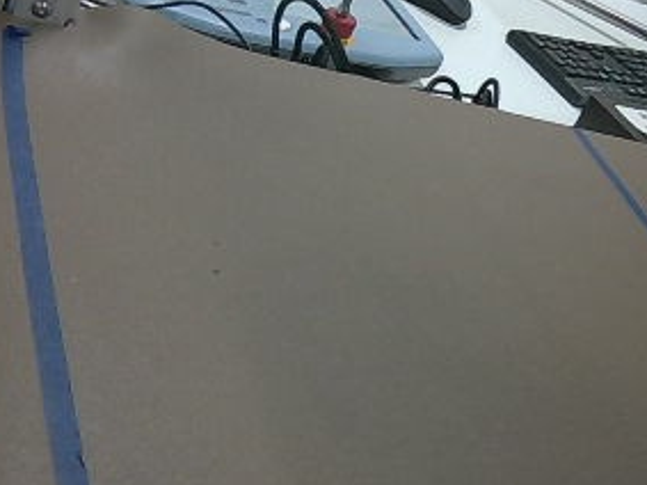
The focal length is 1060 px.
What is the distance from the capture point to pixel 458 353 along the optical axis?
486 mm

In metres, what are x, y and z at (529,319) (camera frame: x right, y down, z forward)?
(0.104, 0.039, 0.533)

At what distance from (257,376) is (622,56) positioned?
958 mm

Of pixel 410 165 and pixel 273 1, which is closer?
pixel 410 165

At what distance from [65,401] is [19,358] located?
0.94 inches

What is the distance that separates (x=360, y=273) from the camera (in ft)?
1.67

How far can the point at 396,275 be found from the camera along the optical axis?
518mm

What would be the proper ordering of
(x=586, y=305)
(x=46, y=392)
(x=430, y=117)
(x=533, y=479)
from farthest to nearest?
(x=430, y=117) > (x=586, y=305) > (x=533, y=479) > (x=46, y=392)

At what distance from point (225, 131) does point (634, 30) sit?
37.25 inches

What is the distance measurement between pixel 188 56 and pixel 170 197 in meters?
0.14

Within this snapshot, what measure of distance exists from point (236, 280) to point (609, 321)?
215 millimetres

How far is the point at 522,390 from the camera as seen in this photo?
482 millimetres

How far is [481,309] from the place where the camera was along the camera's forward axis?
0.52 meters

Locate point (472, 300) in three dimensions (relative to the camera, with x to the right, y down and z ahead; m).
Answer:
(0.074, 0.029, 0.527)

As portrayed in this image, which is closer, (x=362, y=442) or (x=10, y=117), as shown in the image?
(x=362, y=442)

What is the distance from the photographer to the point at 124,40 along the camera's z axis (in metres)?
0.60

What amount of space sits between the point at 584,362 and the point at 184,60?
0.905 ft

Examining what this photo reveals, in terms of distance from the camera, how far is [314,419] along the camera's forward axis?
0.42 m

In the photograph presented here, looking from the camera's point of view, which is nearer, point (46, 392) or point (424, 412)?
point (46, 392)

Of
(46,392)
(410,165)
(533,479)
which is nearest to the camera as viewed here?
(46,392)

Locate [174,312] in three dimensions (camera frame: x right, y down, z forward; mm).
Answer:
(-58, 27, 436)

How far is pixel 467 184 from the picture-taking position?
625 millimetres

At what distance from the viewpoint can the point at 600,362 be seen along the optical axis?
52.6 cm
